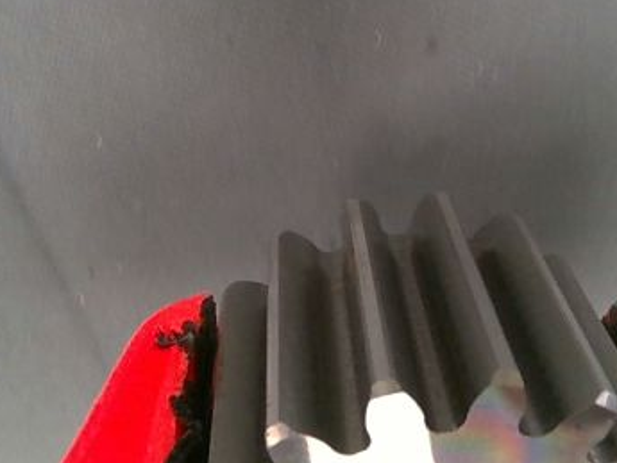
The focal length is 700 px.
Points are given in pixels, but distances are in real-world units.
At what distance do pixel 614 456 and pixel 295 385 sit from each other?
0.032m

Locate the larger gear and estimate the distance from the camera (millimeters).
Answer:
[430, 437], 67 millimeters

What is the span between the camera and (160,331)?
0.085 m

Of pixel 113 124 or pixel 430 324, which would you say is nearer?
pixel 430 324

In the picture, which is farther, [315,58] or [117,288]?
[117,288]

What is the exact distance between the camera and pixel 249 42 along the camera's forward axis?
10.2cm

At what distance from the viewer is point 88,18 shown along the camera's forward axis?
98 millimetres

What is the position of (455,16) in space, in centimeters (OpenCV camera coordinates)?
(2.2, -3.2, 10.2)

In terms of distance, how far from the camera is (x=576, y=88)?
0.112 m

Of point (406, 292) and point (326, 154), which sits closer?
point (406, 292)

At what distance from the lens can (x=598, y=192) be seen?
12.5 centimetres

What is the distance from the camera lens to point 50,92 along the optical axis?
0.104 metres

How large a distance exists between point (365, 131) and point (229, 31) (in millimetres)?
27

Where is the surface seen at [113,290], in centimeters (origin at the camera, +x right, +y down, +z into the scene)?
(-3.5, 1.0, 12.8)

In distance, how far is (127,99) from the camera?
0.106 m

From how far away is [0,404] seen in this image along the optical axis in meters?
0.143

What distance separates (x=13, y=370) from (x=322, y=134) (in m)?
0.076

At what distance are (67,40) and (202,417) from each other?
2.25 inches
